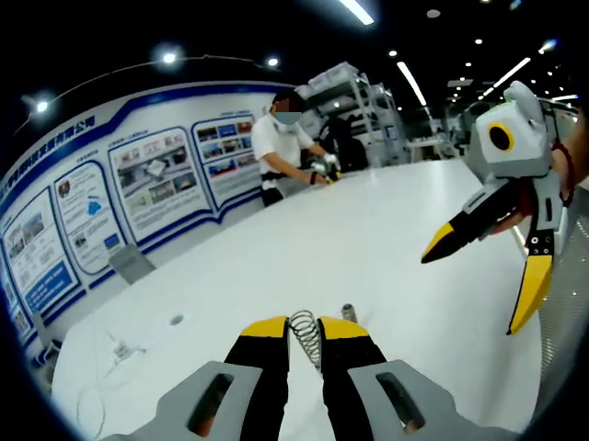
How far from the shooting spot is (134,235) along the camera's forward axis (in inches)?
55.46

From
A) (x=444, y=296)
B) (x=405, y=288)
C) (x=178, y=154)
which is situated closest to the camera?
(x=444, y=296)

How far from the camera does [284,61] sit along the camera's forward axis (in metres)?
2.64

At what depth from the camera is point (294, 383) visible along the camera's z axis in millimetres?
168

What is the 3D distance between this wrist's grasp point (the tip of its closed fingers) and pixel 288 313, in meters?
0.20

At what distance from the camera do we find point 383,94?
2.56 meters

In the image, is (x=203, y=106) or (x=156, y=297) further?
(x=203, y=106)

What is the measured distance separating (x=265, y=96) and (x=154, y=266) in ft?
9.21

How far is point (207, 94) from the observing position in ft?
6.19

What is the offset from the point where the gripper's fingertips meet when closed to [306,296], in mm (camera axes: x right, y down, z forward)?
(7, 65, 208)

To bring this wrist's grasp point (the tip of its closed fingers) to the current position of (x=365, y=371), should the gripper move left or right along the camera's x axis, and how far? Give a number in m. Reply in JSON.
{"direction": "right", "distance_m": 0.020}

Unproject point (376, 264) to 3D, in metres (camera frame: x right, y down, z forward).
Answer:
(0.144, 0.073, 0.342)

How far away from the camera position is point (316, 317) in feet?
0.88

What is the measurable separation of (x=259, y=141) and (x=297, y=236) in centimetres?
98.2

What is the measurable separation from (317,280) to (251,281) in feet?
0.53

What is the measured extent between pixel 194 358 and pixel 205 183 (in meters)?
2.11

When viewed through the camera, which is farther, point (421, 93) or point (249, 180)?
point (421, 93)

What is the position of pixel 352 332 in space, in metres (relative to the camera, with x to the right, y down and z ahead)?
(0.025, 0.051, 0.081)

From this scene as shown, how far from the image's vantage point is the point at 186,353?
0.24m

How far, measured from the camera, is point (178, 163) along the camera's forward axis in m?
1.74

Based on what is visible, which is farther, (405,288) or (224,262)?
(224,262)

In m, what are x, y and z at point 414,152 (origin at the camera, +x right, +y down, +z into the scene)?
(3.181, -2.039, 4.485)

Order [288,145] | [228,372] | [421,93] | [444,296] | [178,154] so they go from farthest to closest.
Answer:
[421,93] > [178,154] > [288,145] > [444,296] > [228,372]

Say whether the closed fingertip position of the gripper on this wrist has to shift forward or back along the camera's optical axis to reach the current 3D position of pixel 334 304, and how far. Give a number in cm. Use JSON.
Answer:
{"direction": "forward", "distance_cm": 16.6}

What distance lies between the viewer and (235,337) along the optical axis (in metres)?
0.26

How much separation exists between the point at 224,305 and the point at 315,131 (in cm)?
253.6

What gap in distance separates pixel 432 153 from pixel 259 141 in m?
5.13
